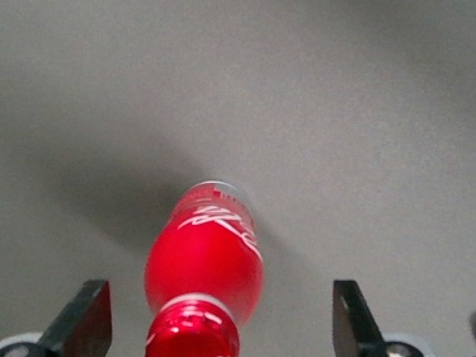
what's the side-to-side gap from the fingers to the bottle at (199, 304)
0.004 m left.
